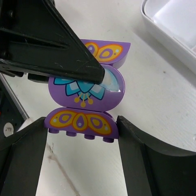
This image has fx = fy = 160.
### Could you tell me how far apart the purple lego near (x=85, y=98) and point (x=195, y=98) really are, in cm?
14.4 centimetres

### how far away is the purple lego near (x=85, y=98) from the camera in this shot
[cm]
12.8 centimetres

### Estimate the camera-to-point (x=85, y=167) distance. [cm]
24.5 centimetres

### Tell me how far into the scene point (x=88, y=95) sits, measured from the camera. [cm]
12.8 centimetres

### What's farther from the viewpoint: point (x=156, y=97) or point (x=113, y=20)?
Point (x=113, y=20)

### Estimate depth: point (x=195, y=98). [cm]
19.9 centimetres

